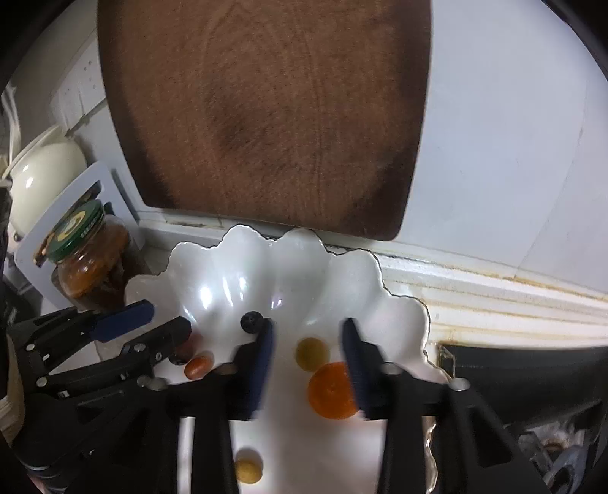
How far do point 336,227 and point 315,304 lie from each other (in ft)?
0.277

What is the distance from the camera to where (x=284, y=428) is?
0.509 ft

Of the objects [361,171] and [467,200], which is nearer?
[361,171]

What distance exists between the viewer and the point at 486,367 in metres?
0.167

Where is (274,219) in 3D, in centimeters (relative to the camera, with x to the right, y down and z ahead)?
(-2.6, -3.3, 18.1)

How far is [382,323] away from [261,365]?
0.124 meters

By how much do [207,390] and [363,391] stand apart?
0.052 metres

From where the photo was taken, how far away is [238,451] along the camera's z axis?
14.0cm

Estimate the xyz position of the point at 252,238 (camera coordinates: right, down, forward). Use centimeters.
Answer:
(-5.2, -2.1, 22.0)

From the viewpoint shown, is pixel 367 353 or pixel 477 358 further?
pixel 477 358

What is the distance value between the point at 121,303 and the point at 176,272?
2.82 inches

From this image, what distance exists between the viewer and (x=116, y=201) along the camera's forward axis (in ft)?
0.799

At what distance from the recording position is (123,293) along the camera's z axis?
0.585 feet

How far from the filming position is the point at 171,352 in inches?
4.39

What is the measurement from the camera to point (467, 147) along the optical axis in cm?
12.1

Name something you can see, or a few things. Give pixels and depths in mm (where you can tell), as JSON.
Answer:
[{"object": "cream teapot", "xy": [45, 175]}, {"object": "small yellow fruit", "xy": [248, 471]}, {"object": "yellow-green fruit", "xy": [312, 354], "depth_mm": 195}, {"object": "white scalloped plate", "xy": [236, 266], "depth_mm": 223}]

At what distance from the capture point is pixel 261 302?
0.226m

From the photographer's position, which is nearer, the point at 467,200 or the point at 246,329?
the point at 467,200
